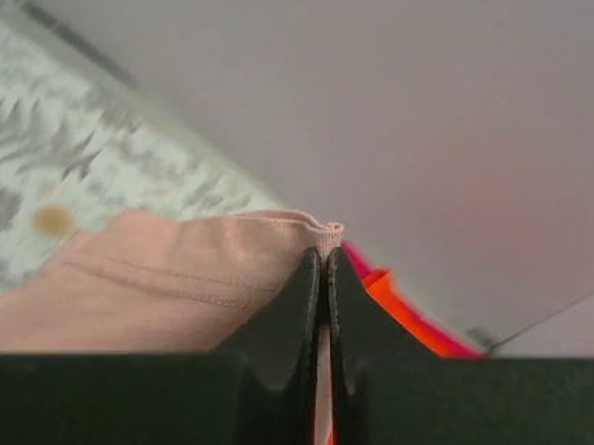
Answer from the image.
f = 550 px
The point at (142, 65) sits 720 mm from the camera.
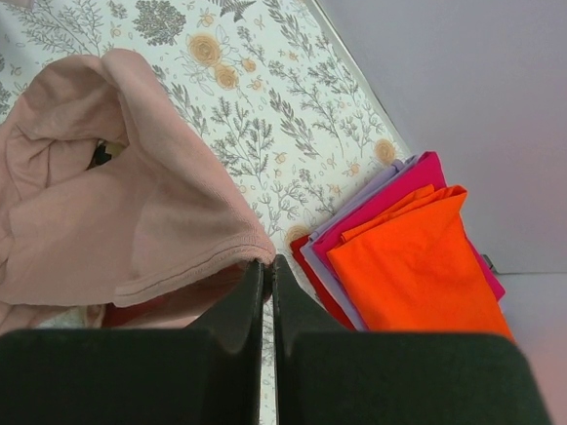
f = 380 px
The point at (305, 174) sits 504 mm from the camera.
